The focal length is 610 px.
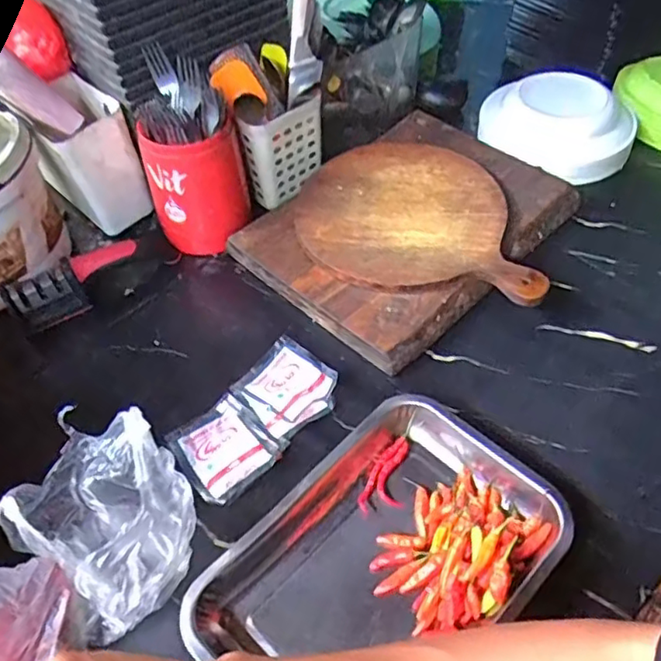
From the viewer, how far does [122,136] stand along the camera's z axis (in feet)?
2.45

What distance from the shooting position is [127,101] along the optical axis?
0.73 metres

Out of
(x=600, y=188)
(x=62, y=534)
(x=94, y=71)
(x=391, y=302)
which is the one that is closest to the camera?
(x=62, y=534)

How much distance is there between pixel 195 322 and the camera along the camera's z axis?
2.524 feet

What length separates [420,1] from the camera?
32.19 inches

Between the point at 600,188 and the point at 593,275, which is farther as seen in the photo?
the point at 600,188

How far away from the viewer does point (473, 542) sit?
0.51m

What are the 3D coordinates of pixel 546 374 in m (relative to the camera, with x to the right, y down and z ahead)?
(0.232, 0.047, 0.652)

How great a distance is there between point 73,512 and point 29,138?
1.424 feet

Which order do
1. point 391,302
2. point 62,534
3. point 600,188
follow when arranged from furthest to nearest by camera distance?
point 600,188, point 391,302, point 62,534

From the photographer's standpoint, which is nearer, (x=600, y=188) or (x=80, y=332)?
(x=80, y=332)

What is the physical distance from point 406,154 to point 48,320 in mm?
506

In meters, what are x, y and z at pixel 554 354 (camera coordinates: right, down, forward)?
(0.247, 0.027, 0.669)

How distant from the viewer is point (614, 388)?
63.4cm

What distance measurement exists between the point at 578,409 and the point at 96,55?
67.3 cm

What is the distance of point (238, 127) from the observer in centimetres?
74.2

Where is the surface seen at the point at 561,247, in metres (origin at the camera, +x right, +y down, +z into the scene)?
(0.293, -0.106, 0.769)

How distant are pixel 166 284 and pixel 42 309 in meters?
0.15

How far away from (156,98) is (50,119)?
0.15 meters

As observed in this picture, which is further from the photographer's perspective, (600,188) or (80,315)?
(600,188)

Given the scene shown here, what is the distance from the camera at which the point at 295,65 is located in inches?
29.35

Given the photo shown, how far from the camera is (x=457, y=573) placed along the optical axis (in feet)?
1.62

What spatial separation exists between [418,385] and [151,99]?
0.46 meters
